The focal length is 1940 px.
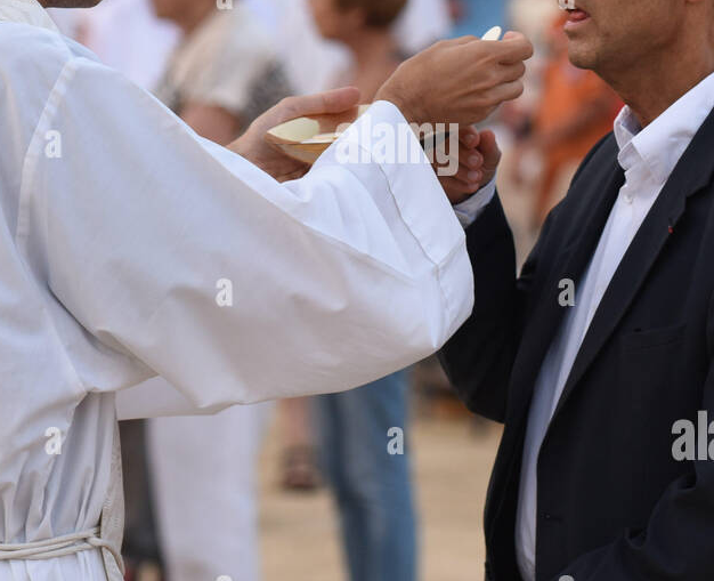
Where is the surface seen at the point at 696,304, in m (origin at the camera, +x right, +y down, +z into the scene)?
(0.45, 0.02, 2.55)

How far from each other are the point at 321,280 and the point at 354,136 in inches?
10.4

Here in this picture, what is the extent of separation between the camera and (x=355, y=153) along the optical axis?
2.67 metres

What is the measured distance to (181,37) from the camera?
19.7 ft

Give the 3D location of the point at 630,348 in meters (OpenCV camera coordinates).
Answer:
(0.37, 0.08, 2.59)

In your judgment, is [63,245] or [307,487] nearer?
[63,245]

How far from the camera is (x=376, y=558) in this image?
5.75 metres

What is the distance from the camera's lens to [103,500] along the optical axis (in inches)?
102

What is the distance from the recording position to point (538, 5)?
11.8m

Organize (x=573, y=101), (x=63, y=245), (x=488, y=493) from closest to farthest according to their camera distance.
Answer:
(x=63, y=245), (x=488, y=493), (x=573, y=101)

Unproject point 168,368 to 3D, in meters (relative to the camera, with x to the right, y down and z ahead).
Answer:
(-0.24, 0.10, 2.48)

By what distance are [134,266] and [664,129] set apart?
0.80 meters

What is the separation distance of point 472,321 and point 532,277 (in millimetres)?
119

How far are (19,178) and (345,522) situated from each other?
3556mm

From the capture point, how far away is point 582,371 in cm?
264

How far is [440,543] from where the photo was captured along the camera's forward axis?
7439mm

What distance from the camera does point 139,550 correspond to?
671 cm

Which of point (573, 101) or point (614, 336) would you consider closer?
point (614, 336)

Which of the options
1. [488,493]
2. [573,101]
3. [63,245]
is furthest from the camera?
[573,101]

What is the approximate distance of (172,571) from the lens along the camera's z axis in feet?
18.3

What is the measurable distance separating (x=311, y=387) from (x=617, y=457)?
1.38ft

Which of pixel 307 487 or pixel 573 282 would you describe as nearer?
pixel 573 282

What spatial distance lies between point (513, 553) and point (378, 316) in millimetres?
515
